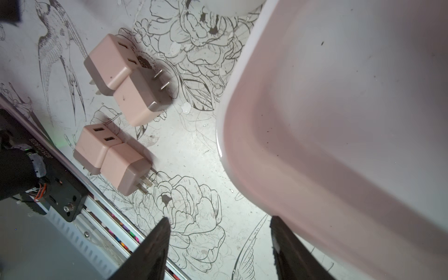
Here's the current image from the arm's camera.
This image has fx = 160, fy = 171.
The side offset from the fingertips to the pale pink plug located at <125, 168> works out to 4 in left.
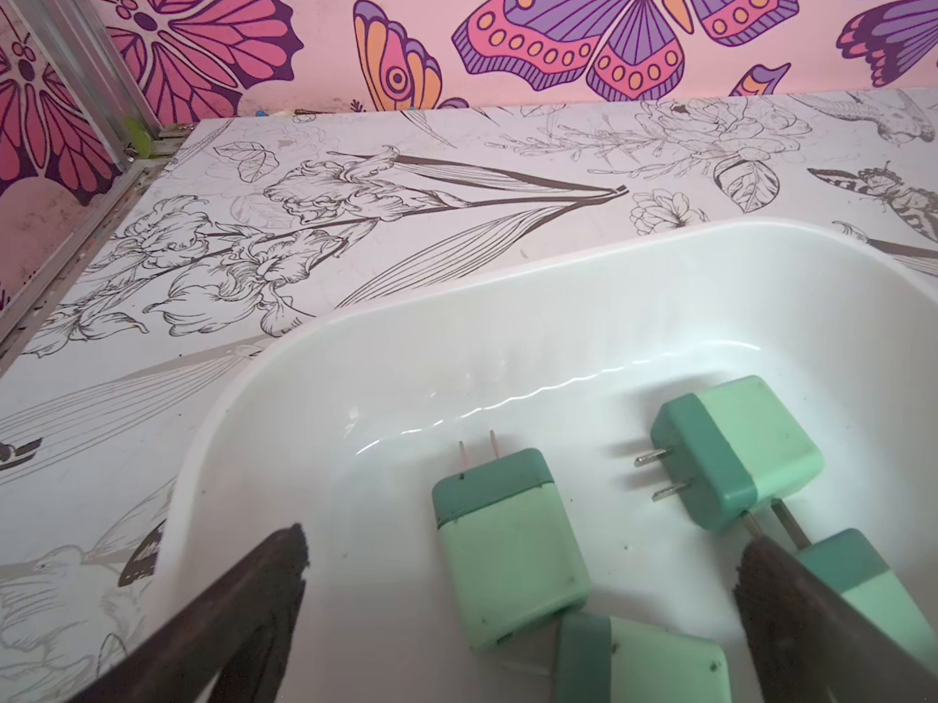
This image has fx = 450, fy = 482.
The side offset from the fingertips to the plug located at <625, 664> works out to 1 in right.
